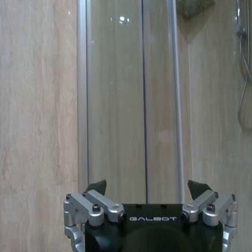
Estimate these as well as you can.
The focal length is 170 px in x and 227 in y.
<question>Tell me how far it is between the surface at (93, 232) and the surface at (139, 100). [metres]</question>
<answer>Approx. 0.372 metres.</answer>
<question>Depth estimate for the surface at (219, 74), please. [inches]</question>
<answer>Approx. 42.8 inches.</answer>
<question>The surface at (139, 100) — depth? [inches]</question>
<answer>Approx. 18.6 inches.</answer>
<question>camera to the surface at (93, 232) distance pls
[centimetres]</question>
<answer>Approx. 12.1 centimetres.</answer>
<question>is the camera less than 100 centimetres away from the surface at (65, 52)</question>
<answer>Yes.</answer>
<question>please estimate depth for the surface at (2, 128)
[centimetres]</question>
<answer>Approx. 59.8 centimetres.</answer>
